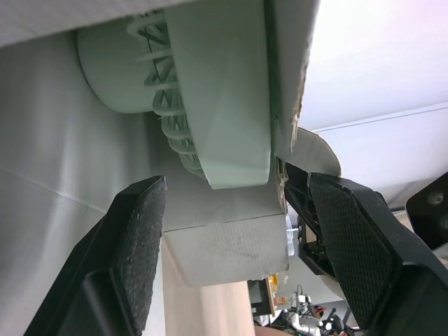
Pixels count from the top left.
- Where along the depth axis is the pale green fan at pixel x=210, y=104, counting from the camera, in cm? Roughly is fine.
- It's roughly 7 centimeters from the lens.
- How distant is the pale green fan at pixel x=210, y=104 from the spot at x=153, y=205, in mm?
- About 35 millimeters.
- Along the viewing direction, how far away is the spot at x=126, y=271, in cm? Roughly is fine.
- About 6 centimeters.
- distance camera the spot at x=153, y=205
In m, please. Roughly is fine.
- The depth is 0.08 meters.
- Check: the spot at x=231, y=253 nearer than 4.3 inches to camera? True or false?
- false
